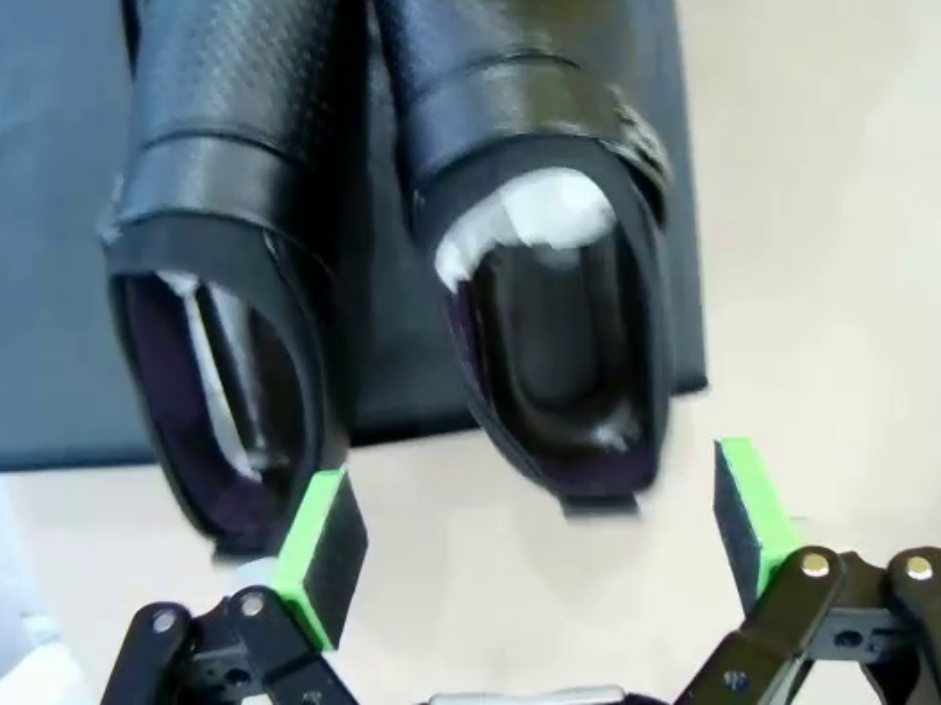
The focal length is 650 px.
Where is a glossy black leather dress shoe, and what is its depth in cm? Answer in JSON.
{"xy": [536, 177], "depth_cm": 15.7}
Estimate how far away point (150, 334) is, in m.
0.200
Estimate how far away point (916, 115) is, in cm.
33.2
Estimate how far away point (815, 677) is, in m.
0.359
